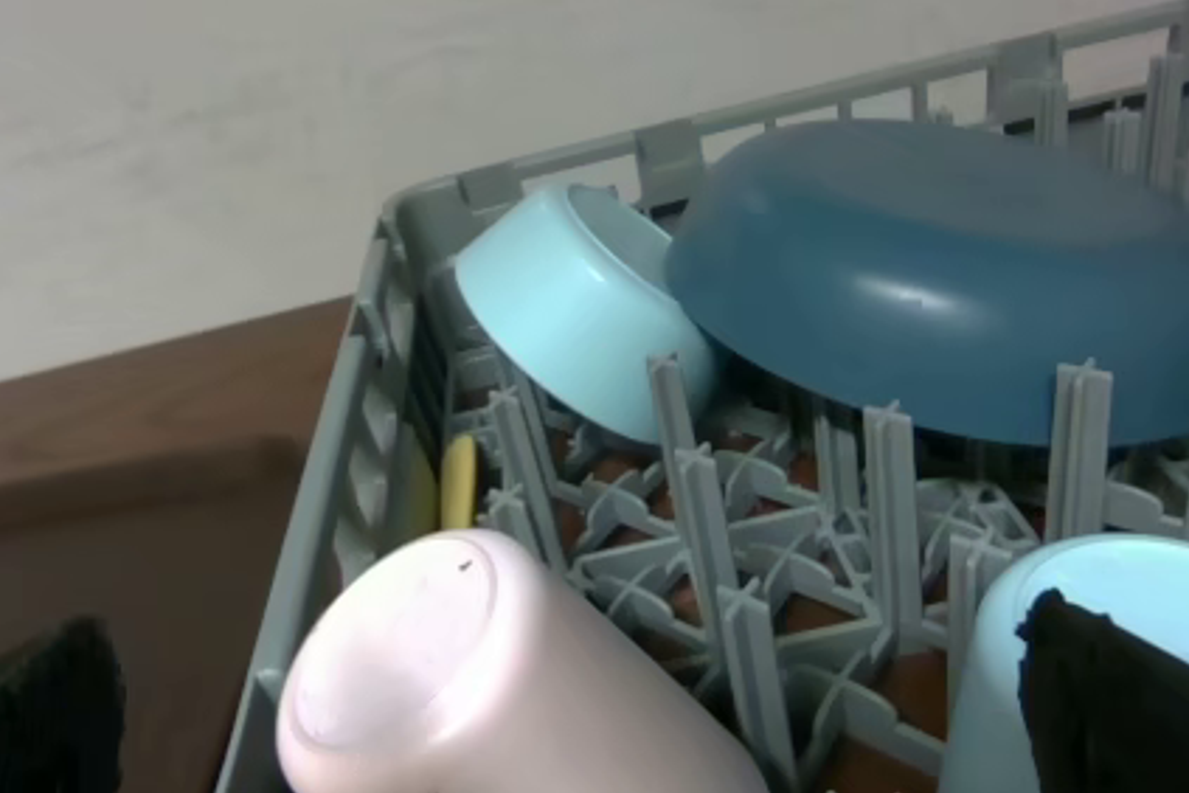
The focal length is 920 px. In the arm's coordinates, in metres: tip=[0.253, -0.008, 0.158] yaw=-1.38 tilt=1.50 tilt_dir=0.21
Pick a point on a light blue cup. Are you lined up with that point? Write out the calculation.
Light blue cup: at (557, 274)
Going straight down, the gripper lands: below the image
Error right in the image ≈ -0.015 m
Error up in the image ≈ 0.236 m
Image right, in the arm's axes = (cos(yaw), sin(yaw)) = (cos(-1.38), sin(-1.38)) = (0.190, -0.982)
Image up, in the arm's axes = (-sin(yaw), cos(yaw)) = (0.982, 0.190)
Move = error right × image right + error up × image up = -0.015 × (0.190, -0.982) + 0.236 × (0.982, 0.190) = (0.229, 0.060) m
New position = tip + move = (0.253, -0.008) + (0.229, 0.060) = (0.482, 0.052) m
Length of the move = √(0.229² + 0.060²) = 0.237 m
Lined up (within 0.02 m)? 0.237 ≥ 0.02, so no
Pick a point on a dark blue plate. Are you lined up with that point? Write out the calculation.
Dark blue plate: at (914, 260)
Going straight down, the gripper lands: below the image
Error right in the image ≈ 0.096 m
Error up in the image ≈ 0.189 m
Image right, in the arm's axes = (cos(yaw), sin(yaw)) = (cos(-1.38), sin(-1.38)) = (0.190, -0.982)
Image up, in the arm's axes = (-sin(yaw), cos(yaw)) = (0.982, 0.190)
Move = error right × image right + error up × image up = 0.096 × (0.190, -0.982) + 0.189 × (0.982, 0.190) = (0.204, -0.058) m
New position = tip + move = (0.253, -0.008) + (0.204, -0.058) = (0.457, -0.066) m
Length of the move = √(0.204² + (-0.058)²) = 0.212 m
Lined up (within 0.02 m)? 0.212 ≥ 0.02, so no
